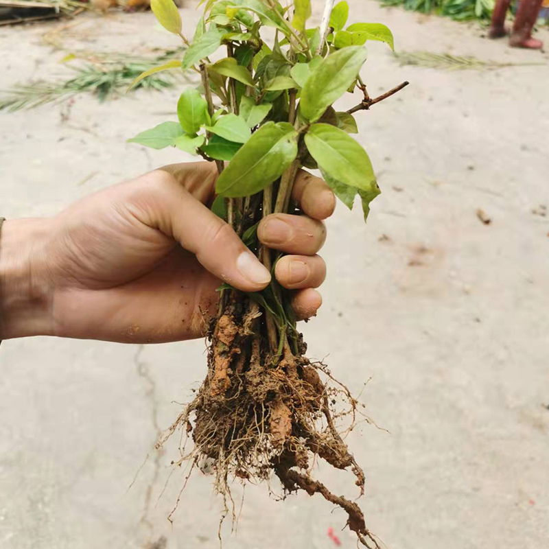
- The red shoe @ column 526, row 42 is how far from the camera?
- around 3.23 m
